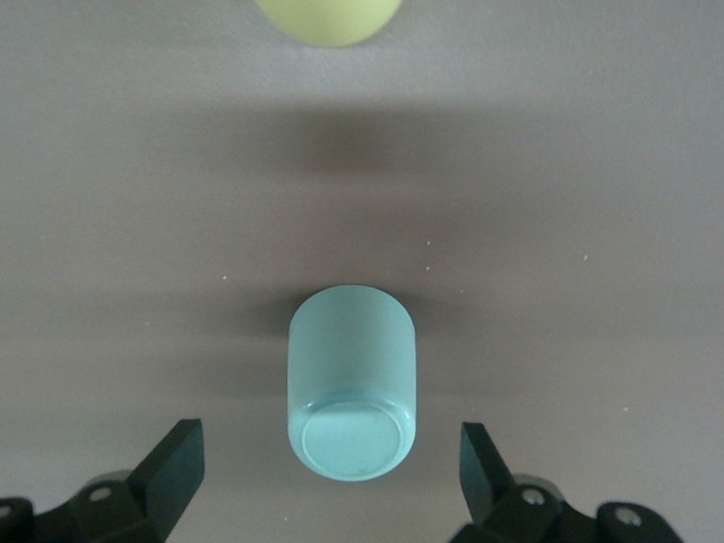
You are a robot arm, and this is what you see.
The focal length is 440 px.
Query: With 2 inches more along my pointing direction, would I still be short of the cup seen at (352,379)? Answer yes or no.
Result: No.
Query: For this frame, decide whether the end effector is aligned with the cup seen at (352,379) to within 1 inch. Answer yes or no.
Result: Yes.
